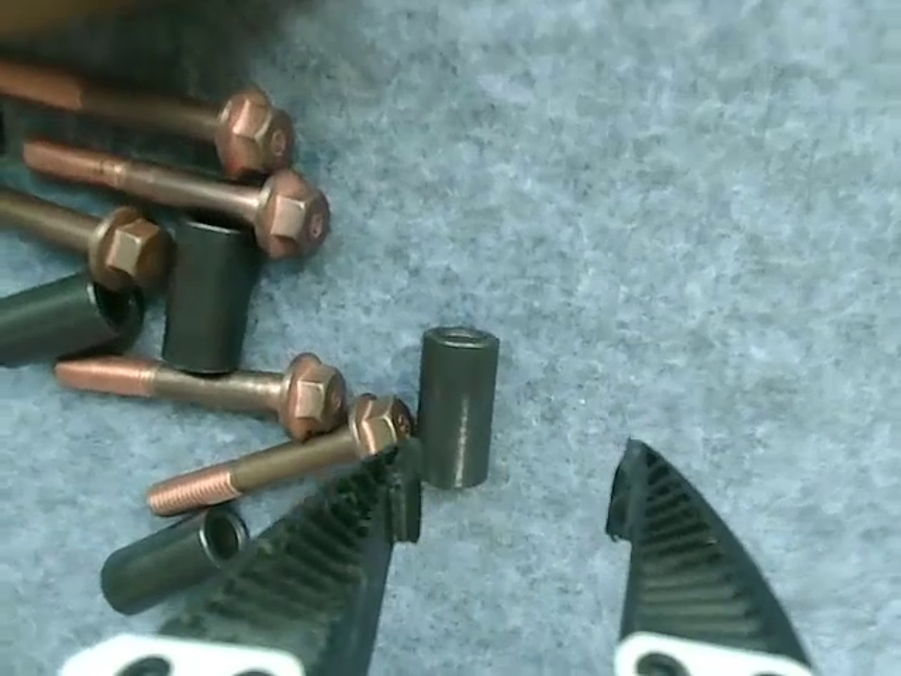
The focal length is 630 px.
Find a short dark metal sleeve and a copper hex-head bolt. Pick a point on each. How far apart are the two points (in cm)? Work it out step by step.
Short dark metal sleeve: at (458, 369), depth ≈ 13.9 cm
Copper hex-head bolt: at (380, 421), depth ≈ 14.5 cm
Difference in the image plane ≈ 2.2 cm
Depth difference = 14.5 − 13.9 = 0.6 cm
Distance = √(difference in the image plane² + depth difference²) = √(2.2² + 0.6²) = 2.3 cm
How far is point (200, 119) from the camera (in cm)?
13.8
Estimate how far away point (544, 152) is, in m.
0.142
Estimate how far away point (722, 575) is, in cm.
8.9
